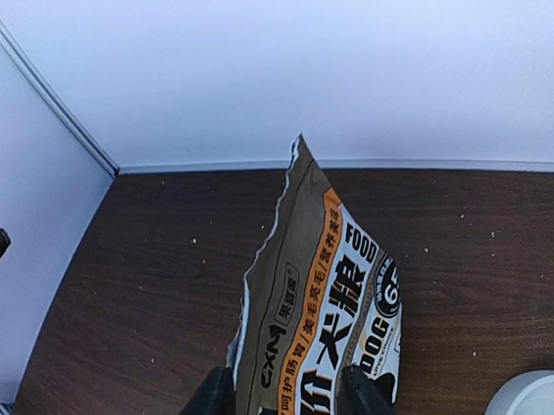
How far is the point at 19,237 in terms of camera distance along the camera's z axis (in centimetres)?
62.7

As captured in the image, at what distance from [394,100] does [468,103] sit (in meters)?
0.12

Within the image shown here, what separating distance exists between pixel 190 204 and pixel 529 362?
0.67 meters

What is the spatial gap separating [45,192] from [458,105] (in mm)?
914

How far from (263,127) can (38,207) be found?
588 mm

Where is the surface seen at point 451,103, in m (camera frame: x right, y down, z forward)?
(0.276, -0.164, 0.459)

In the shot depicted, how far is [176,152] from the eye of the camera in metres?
0.76

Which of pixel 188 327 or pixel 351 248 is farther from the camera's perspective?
pixel 188 327

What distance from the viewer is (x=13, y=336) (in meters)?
0.58

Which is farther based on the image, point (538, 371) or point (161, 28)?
point (161, 28)

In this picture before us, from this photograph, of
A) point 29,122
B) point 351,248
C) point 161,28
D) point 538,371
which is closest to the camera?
point 351,248

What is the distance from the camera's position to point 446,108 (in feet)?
1.54

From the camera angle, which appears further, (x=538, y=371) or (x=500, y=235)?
(x=500, y=235)

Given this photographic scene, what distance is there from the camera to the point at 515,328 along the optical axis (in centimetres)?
35.0

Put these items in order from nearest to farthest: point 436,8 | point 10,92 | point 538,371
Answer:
point 538,371 < point 436,8 < point 10,92

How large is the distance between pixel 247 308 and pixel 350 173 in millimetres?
470

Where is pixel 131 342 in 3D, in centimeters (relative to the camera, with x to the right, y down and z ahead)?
(-26.1, 24.3, 52.8)

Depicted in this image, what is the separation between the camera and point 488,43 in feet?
1.17

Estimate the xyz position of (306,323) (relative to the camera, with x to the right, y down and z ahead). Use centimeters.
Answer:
(2.0, 7.9, 21.8)

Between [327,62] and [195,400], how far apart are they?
492 mm

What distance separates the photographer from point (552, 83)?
1.176ft

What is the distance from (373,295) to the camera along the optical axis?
287 millimetres

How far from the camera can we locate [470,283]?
41.3 cm
